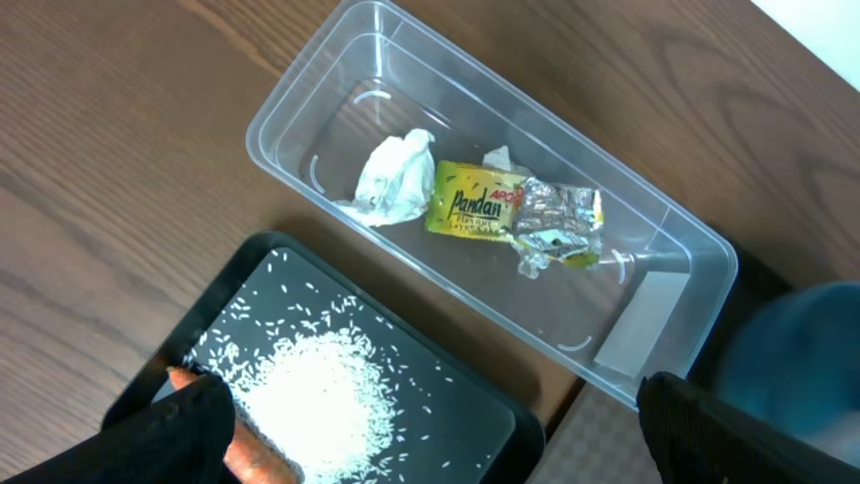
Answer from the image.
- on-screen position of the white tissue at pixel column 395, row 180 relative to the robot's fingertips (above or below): above
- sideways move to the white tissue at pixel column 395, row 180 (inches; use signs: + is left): 1
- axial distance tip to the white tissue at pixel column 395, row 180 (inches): 10
